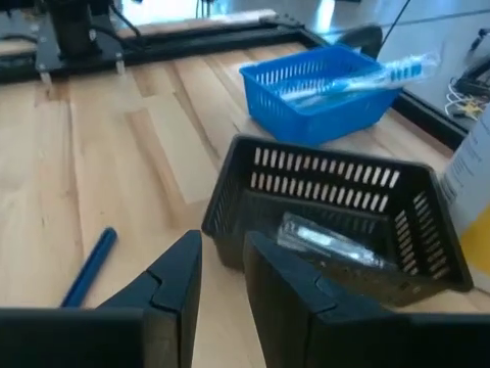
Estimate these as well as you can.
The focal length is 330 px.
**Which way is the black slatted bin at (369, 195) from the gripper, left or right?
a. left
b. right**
b.

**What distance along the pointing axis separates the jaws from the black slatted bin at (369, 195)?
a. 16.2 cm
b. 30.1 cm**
a.

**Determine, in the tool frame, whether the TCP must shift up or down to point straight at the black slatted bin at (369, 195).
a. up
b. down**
b.

